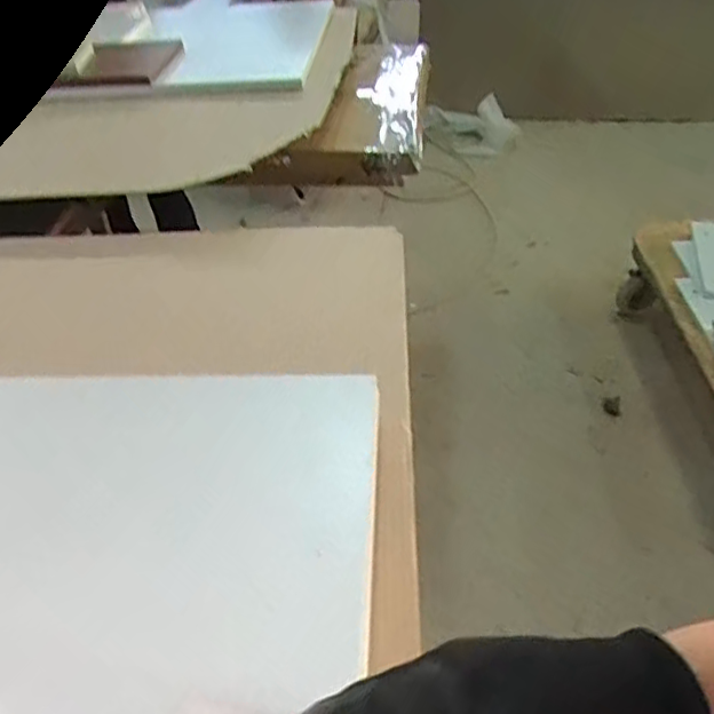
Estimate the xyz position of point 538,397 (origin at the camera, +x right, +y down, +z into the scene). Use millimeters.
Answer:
(461, 103, 1767)

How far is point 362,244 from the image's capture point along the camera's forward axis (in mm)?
842

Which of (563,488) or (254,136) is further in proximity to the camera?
(563,488)

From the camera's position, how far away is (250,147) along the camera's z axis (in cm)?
129.0

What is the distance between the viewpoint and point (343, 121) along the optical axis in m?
1.234

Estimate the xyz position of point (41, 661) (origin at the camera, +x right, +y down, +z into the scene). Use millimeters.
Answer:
(-275, 266, 606)

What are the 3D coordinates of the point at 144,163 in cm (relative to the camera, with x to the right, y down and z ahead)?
(-40.4, -37.0, 132.4)

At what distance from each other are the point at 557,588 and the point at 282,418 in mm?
1029

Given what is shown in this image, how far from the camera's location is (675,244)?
1.957m

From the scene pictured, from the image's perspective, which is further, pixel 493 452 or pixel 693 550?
pixel 493 452

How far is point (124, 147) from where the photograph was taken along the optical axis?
51.32 inches

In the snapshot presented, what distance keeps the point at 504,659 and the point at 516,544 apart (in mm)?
1261

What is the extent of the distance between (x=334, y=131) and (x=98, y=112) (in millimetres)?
434

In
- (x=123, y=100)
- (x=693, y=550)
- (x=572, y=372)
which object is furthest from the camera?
(x=572, y=372)

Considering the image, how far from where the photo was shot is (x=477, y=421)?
1690 mm

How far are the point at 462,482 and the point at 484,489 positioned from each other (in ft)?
0.167

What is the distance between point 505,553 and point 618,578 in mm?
236

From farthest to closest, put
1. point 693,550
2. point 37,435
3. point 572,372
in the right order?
1. point 572,372
2. point 693,550
3. point 37,435

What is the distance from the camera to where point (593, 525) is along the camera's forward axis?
1.491 metres

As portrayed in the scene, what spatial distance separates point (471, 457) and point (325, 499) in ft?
3.377

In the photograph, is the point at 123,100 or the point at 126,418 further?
the point at 123,100

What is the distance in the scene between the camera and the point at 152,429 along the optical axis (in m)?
0.642

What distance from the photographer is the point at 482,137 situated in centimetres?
274.0
